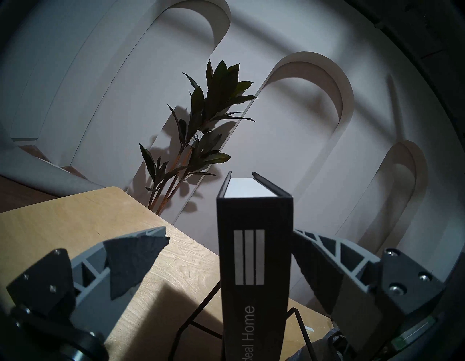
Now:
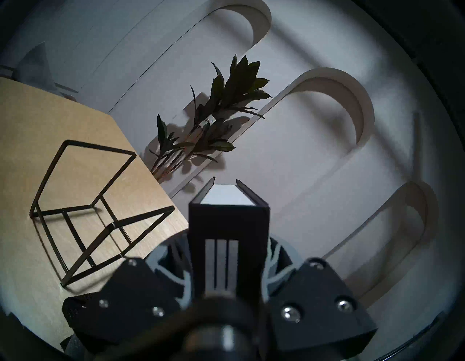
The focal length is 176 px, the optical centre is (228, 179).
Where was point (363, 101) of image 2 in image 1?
[338, 78]
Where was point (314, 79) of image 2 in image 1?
[286, 65]
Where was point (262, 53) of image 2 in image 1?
[231, 50]
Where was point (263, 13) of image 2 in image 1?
[217, 5]
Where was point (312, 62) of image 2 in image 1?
[283, 50]
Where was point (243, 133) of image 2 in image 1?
[230, 138]
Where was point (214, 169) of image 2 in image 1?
[211, 181]
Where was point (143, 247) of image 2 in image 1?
hidden
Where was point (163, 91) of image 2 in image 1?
[131, 113]
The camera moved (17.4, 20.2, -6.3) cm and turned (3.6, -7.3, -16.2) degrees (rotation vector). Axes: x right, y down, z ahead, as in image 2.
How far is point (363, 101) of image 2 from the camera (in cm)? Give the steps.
In image 1: (338, 78)
Lens distortion: too large to triangulate
Depth by eye ≈ 140.8 cm
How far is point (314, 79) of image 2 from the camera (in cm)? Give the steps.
In image 1: (286, 65)
Lens distortion: too large to triangulate
Depth by eye ≈ 156.0 cm
